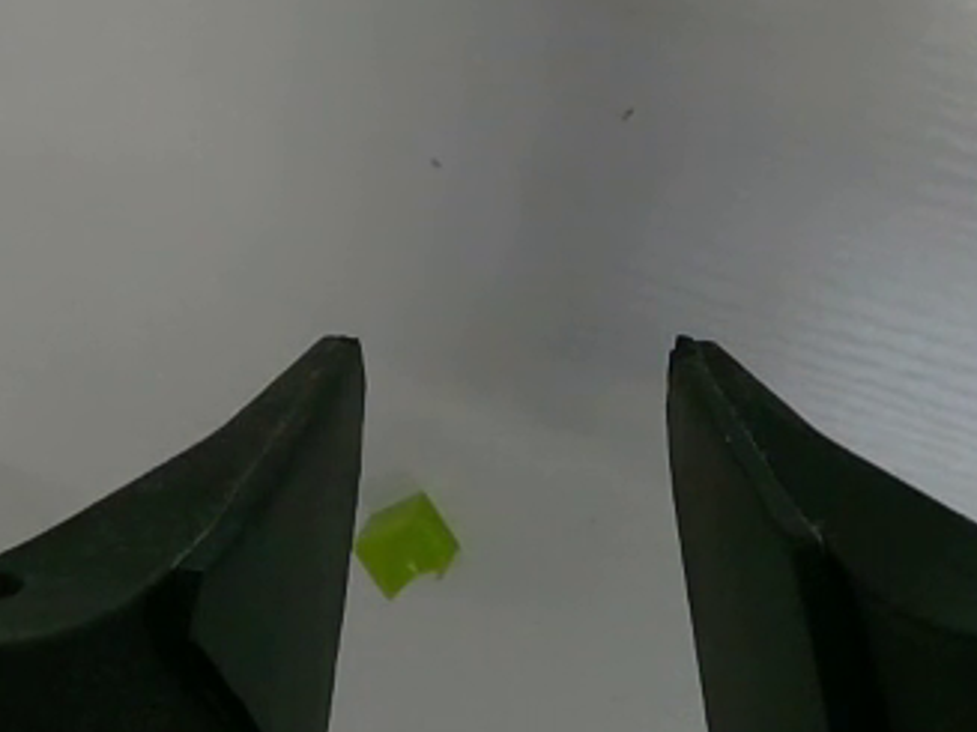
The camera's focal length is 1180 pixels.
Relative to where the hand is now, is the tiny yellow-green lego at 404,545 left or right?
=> Left
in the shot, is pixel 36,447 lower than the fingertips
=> Yes
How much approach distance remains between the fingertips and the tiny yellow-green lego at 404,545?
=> 0.031 metres
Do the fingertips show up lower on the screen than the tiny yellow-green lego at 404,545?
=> No
